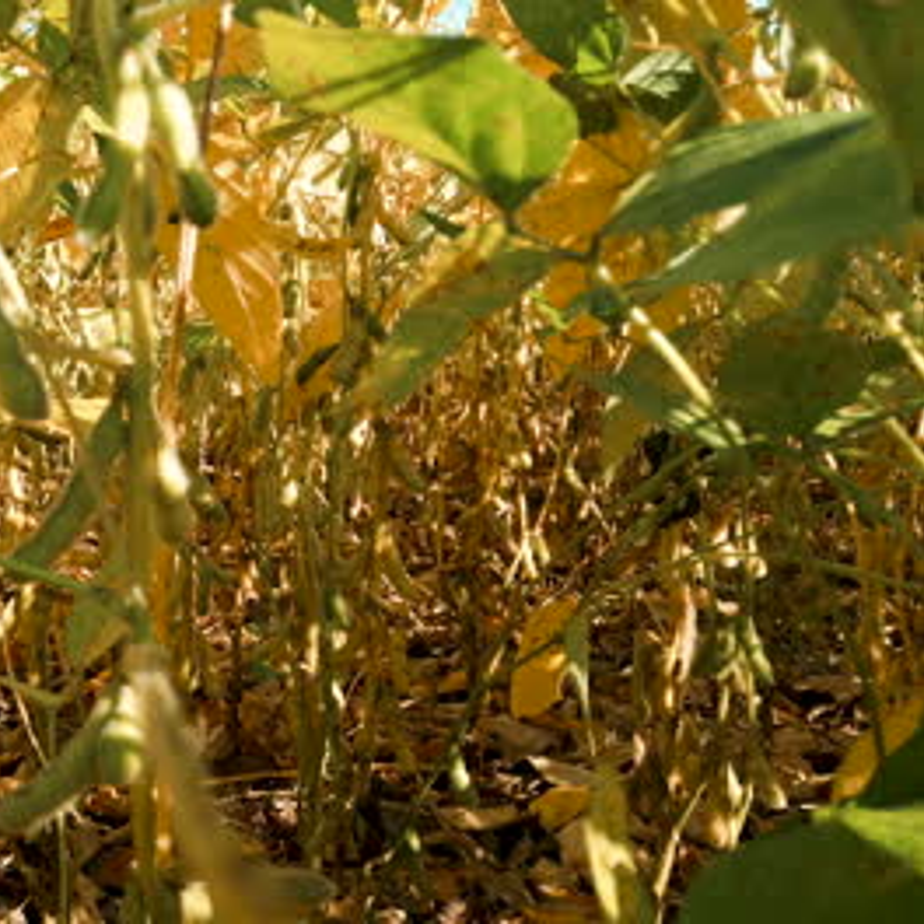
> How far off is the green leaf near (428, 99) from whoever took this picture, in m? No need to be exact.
0.65 m.
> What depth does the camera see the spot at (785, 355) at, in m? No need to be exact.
0.76 m.
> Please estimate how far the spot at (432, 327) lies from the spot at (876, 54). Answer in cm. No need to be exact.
22 cm.
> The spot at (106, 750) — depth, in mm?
593 mm.
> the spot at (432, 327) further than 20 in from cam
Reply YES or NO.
YES.
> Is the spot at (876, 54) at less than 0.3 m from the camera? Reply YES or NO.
NO.
